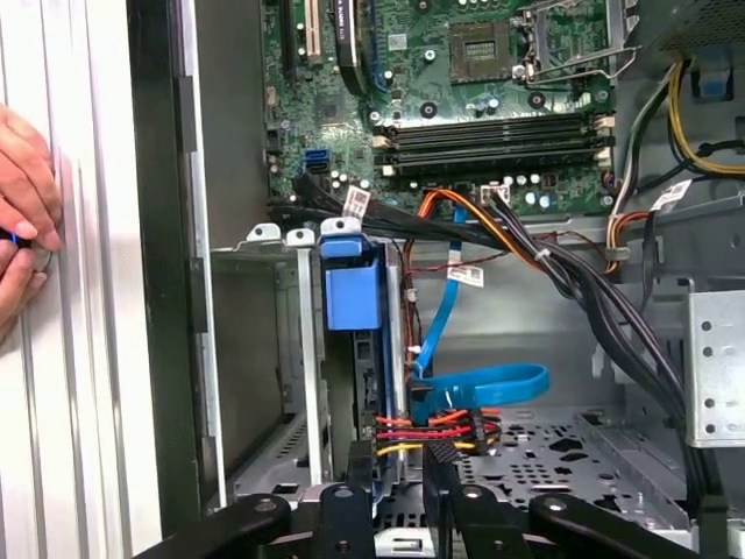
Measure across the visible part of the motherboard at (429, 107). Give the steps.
Actual span ≈ 24.7 cm
Opposite edges: (265, 107), (612, 107)
Span in the image = 612 − 265 = 347 px
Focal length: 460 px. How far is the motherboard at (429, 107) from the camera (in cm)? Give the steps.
Distance from the camera = focal length × actual span ÷ span in the image = 460 × 24.7 ÷ 347 = 32.7 cm
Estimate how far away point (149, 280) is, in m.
0.191
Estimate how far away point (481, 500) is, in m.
0.110
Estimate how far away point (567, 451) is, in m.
0.286
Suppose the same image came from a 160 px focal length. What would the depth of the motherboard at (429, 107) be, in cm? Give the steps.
Distance from the camera = focal length × actual span ÷ span in the image = 160 × 24.7 ÷ 347 = 11.4 cm
